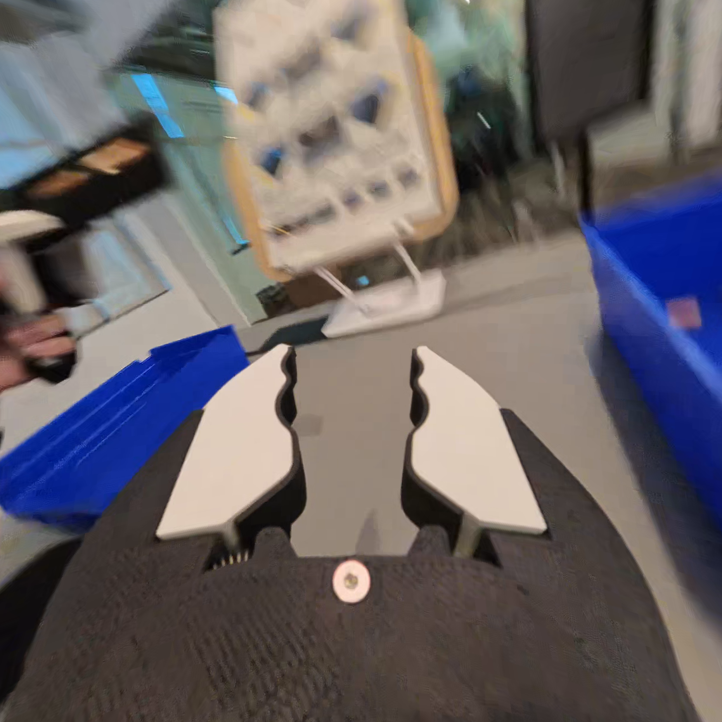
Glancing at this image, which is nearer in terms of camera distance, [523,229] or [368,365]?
[368,365]

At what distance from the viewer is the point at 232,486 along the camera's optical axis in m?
0.07

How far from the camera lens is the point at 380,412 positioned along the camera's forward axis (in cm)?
35.2

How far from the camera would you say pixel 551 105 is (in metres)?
0.70

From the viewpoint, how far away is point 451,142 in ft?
14.91

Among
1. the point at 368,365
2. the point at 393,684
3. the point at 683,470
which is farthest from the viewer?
the point at 368,365

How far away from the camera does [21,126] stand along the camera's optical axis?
239.9cm

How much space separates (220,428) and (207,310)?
3902mm

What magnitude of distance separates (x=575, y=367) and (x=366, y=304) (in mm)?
395

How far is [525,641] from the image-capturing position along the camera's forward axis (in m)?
0.04

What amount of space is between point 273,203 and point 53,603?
0.55 metres

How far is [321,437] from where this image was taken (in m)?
0.35

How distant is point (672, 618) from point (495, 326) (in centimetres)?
30.9

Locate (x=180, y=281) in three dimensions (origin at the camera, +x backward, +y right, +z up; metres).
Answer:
(-3.301, -1.926, 0.840)

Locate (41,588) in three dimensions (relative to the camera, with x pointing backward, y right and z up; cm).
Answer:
(-28.8, -30.2, -21.5)

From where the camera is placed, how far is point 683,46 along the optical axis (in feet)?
8.67

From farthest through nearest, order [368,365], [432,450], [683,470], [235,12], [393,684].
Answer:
[235,12], [368,365], [683,470], [432,450], [393,684]

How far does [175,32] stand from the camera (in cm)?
292.8

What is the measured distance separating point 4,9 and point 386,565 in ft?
13.94

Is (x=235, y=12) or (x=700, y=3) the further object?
(x=700, y=3)

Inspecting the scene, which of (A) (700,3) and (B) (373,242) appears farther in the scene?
(A) (700,3)

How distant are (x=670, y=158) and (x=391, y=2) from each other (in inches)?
158.24

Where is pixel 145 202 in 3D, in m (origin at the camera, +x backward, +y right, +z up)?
(-2.940, -2.048, 1.500)
